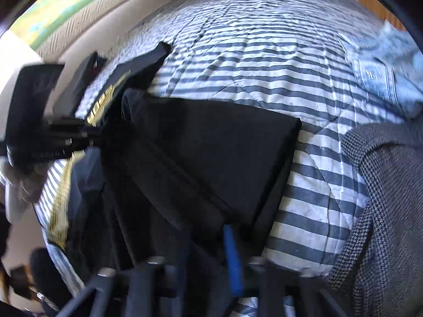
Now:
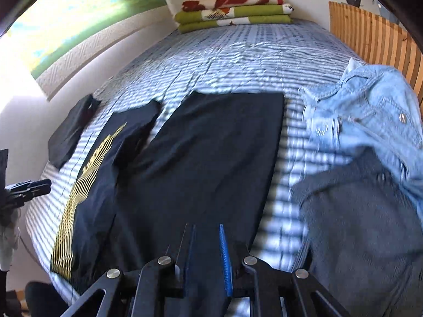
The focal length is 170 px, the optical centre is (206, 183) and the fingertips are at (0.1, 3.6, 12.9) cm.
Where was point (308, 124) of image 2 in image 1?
[356, 65]
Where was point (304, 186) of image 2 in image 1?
[362, 136]
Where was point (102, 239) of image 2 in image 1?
[92, 206]
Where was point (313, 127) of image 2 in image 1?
[361, 69]
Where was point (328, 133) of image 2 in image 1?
[381, 79]
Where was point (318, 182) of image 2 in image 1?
[379, 135]
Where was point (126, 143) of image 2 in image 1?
[129, 89]
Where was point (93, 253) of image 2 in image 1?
[82, 219]
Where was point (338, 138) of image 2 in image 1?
[394, 86]
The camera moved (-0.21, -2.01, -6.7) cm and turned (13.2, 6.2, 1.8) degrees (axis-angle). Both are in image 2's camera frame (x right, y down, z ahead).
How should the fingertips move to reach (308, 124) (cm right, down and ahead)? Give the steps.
In image 1: (356, 65)
Lens distortion: too large to triangulate
Depth by eye ≈ 20.1 cm
Right of the camera ≈ 14.8 cm
Down from the camera ≈ -8.6 cm
From the fingertips = (right, down, depth) - fingertips = (14.8, -8.6, 20.1) - (0.1, 3.6, 12.9) = (14.7, -12.2, 7.2) cm
Is that point where the fingertips would close? no
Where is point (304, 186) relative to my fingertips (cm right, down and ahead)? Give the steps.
In image 1: (362, 136)
Lens distortion: too large to triangulate
Depth by eye ≈ 17.7 cm
Right of the camera ≈ 11.6 cm
Down from the camera ≈ 0.3 cm
From the fingertips = (right, down, depth) - fingertips = (11.6, 0.3, 17.7) - (0.1, 3.6, 12.9) = (11.5, -3.3, 4.8) cm
Is that point where the fingertips would close? no
